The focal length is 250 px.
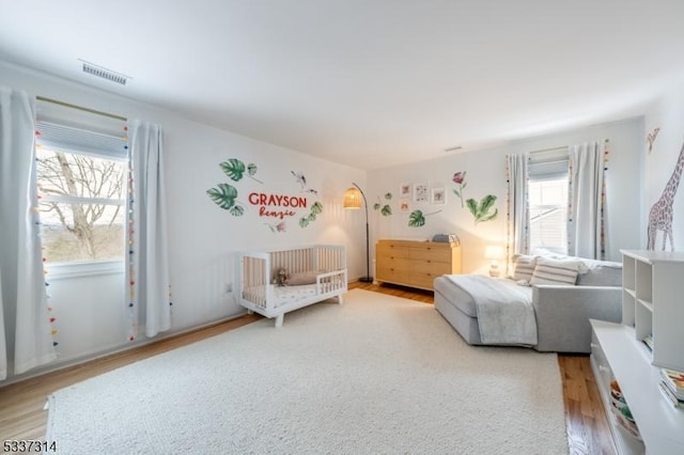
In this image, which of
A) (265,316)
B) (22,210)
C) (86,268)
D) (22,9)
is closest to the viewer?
(22,9)

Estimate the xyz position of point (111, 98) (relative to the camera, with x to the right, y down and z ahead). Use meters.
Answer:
(-2.12, -1.19, 2.32)

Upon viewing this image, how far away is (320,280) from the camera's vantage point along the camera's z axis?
3.37 meters

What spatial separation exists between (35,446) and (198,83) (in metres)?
2.54

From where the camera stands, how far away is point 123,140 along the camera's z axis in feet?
7.80

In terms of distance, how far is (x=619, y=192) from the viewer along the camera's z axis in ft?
9.64

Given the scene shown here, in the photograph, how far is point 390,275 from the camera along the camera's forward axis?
4582 mm

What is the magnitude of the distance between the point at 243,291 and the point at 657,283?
357cm

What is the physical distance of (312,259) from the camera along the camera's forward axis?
4199 millimetres

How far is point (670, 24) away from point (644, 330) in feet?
6.21

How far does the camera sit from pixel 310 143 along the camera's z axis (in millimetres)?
3639

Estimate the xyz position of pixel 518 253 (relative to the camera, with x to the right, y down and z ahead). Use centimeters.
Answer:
(246, 36, 349)

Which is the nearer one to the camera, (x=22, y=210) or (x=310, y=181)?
(x=22, y=210)

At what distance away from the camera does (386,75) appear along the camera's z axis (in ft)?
6.44

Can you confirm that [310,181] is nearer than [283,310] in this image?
No

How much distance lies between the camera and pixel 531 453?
50.5 inches

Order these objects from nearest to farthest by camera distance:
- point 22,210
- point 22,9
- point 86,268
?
1. point 22,9
2. point 22,210
3. point 86,268

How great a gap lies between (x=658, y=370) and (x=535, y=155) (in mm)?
2890

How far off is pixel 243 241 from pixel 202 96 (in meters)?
1.74

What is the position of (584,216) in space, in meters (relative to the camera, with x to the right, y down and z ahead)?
(2.97, -0.14, 3.08)

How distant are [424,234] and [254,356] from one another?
3476 mm

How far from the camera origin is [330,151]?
4.00m

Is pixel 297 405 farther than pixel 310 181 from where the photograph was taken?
No
